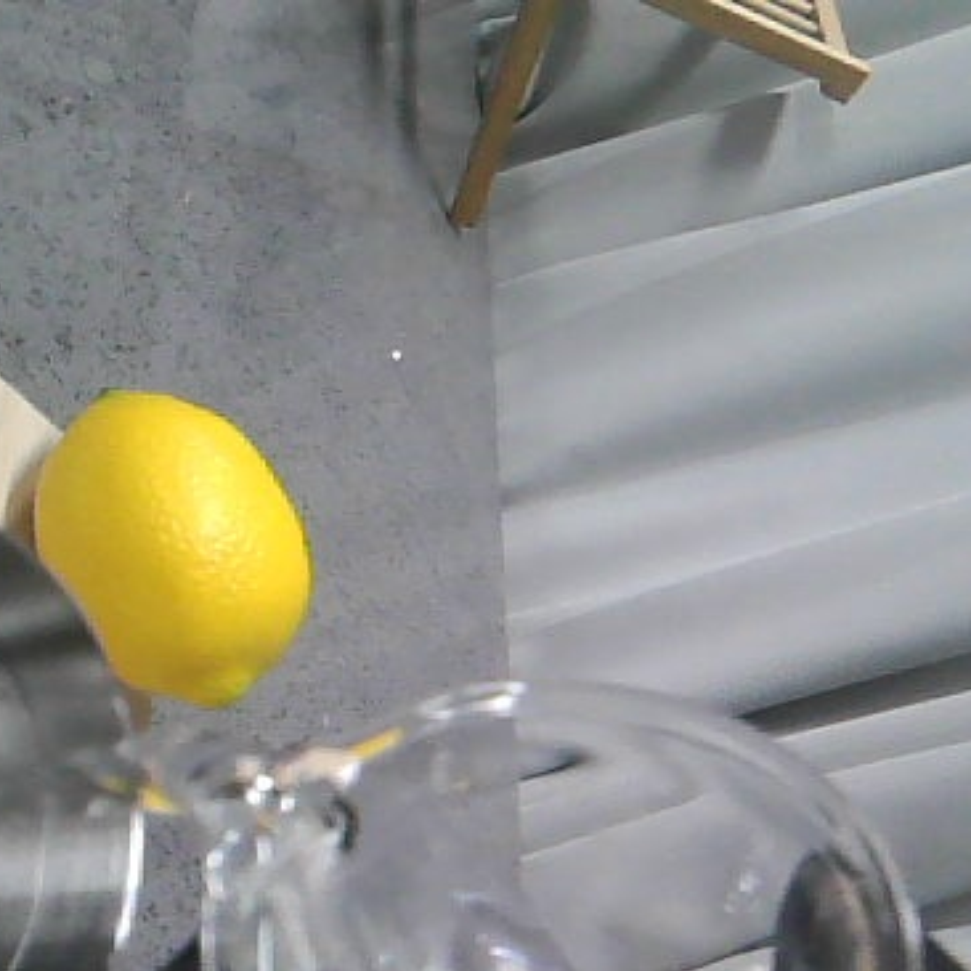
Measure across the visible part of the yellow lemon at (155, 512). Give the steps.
Actual size ≈ 8.1 cm
Endpoints: (87, 409), (262, 672)
Size in the image = √((262 − 87)² + (672 − 409)²) = 316 px
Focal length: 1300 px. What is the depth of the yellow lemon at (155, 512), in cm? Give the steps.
Depth = focal length × actual size / size in the image = 1300 × 8.1 / 316 = 33.3 cm
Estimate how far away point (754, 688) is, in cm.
68.1
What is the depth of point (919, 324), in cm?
75.2
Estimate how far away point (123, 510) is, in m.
0.320
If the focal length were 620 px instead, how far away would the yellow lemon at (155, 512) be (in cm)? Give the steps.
Depth = focal length × actual size / size in the image = 620 × 8.1 / 316 = 15.9 cm
